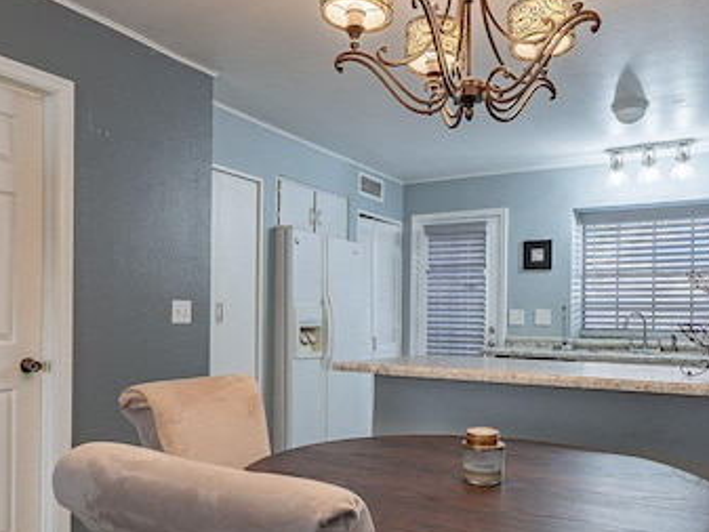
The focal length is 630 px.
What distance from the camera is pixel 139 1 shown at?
8.81 feet

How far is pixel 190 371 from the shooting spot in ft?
10.4

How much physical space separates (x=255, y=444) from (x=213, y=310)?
1.86 meters

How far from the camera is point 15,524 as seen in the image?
2.53 m

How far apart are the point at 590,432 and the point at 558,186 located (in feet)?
9.76

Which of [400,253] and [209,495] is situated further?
[400,253]

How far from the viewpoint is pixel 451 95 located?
1.70 metres

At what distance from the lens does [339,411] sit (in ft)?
14.8

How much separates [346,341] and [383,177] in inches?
63.4

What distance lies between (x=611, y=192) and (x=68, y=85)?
3669 mm

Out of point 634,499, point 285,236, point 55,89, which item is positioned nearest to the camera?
point 634,499

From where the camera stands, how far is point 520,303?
16.6 feet

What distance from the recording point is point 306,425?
4.15m

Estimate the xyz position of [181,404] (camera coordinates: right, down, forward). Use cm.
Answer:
(-49, 41, 187)

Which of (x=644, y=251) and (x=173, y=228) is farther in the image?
(x=644, y=251)

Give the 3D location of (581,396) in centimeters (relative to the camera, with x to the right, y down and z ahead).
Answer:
(90, 52, 239)

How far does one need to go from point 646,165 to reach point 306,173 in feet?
7.91

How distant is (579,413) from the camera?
7.87 feet

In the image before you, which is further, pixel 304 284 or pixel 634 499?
pixel 304 284

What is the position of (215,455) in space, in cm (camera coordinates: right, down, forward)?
(-41, 57, 189)

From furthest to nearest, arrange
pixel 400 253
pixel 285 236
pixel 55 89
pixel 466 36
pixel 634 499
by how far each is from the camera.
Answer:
pixel 400 253 > pixel 285 236 > pixel 55 89 > pixel 466 36 > pixel 634 499

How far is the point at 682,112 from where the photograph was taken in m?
3.65

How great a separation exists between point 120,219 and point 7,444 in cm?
101
